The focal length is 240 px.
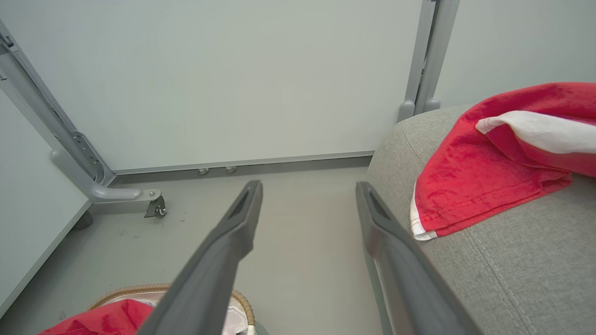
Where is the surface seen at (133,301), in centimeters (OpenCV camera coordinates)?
(-27.7, 22.6, 38.6)

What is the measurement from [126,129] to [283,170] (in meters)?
0.497

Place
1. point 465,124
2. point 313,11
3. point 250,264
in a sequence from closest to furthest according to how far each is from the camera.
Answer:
1. point 465,124
2. point 313,11
3. point 250,264

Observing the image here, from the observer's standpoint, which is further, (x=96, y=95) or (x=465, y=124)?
(x=96, y=95)

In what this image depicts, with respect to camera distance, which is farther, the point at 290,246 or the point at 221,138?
the point at 221,138

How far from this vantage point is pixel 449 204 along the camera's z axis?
23.9 cm

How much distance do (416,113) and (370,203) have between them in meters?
0.661

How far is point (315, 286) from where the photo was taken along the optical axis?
0.516 metres

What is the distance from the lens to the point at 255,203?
0.312ft

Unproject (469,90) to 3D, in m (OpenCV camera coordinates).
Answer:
(0.465, -0.208, 0.617)

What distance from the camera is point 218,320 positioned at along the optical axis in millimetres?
64

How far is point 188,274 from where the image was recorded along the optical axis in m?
0.064

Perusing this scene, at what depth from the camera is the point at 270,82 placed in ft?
1.981

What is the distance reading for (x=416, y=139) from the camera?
13.33 inches

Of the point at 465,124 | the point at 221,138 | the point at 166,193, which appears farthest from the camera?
the point at 166,193

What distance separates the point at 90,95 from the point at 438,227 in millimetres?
844

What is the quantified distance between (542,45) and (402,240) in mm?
800

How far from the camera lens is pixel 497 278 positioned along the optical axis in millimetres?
186

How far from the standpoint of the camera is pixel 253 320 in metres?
0.335

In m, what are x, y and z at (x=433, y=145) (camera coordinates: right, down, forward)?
(0.182, -0.029, 0.309)

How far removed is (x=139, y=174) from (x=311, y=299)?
79.5 cm

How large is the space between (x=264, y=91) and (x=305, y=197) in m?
0.332

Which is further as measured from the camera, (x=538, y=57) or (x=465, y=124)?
(x=538, y=57)
